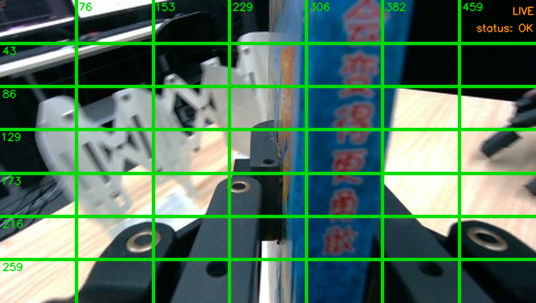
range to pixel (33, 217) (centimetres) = 141.3
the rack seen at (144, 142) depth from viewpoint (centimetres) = 33.5
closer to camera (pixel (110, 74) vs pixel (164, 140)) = pixel (164, 140)
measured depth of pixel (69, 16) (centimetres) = 154.1
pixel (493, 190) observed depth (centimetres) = 30.7
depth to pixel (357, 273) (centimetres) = 5.5
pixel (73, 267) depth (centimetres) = 30.1
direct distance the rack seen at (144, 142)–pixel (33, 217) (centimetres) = 155.9
